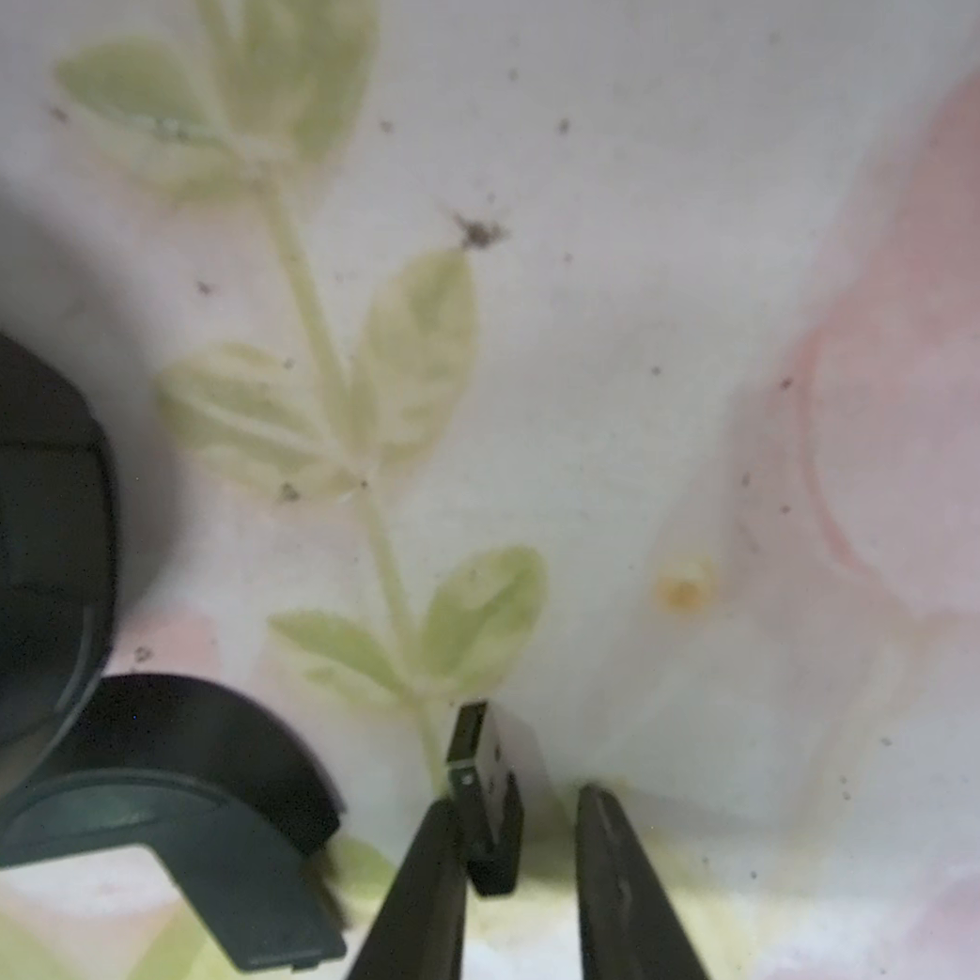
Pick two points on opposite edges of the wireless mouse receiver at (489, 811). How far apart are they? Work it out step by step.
Physical span ≈ 2.8 cm
Edge pixels: (465, 703), (507, 893)
Span in pixels = √((507 − 465)² + (893 − 703)²) = 195 px
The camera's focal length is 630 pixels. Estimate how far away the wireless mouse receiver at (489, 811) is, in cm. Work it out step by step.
Distance = focal length × physical span ÷ span in pixels = 630 × 2.8 ÷ 195 = 9.0 cm
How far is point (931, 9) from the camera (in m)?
0.063
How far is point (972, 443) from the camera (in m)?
0.076
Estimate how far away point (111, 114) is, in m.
0.067
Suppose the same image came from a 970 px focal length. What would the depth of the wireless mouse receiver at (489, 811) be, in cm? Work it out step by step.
Distance = focal length × physical span ÷ span in pixels = 970 × 2.8 ÷ 195 = 13.9 cm
